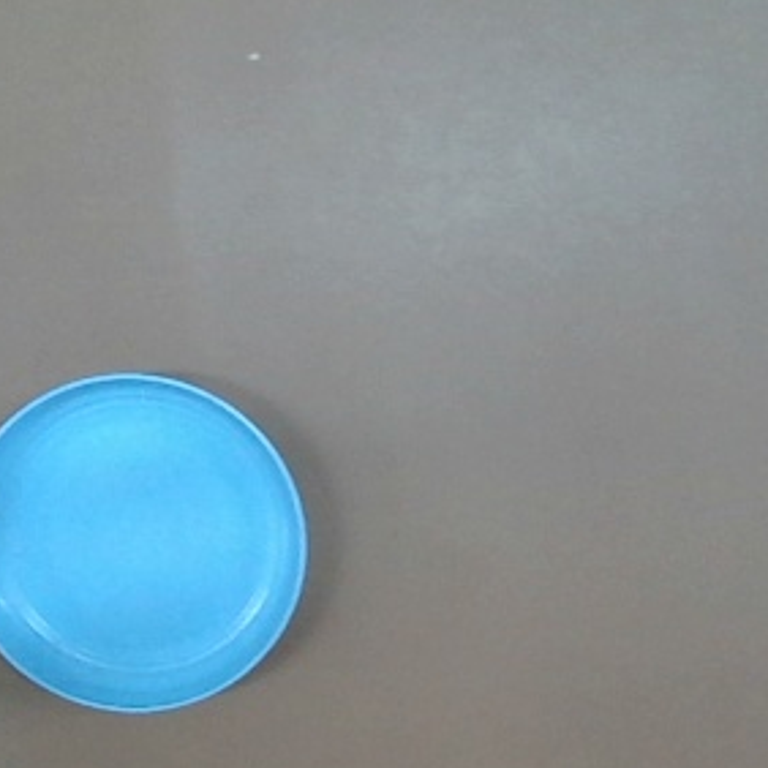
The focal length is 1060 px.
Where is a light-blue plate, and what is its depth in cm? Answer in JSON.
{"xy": [132, 521], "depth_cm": 61.0}
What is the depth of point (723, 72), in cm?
59.3
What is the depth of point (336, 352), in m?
0.61
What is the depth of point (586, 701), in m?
0.65
